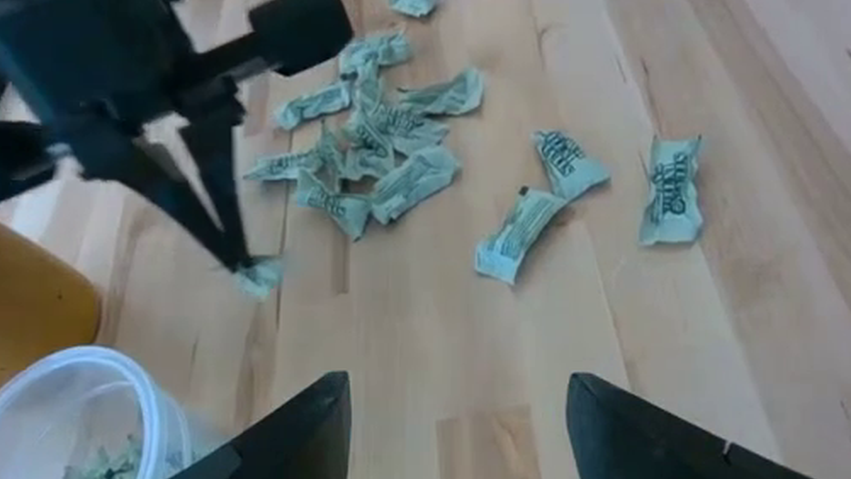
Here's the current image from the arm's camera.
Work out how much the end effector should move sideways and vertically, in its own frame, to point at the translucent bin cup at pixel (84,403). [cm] left 15.5, then down 7.0
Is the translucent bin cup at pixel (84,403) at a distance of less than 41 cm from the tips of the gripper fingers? yes
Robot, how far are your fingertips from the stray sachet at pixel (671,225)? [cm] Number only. 19.5
